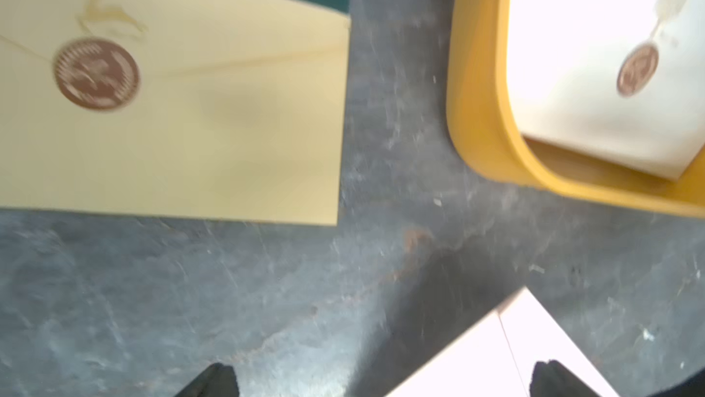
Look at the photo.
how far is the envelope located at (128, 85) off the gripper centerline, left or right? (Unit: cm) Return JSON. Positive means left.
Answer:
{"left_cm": 11}
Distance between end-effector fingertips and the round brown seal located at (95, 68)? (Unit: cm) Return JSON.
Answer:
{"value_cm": 17}
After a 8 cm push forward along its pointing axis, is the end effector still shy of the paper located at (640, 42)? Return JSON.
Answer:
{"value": true}
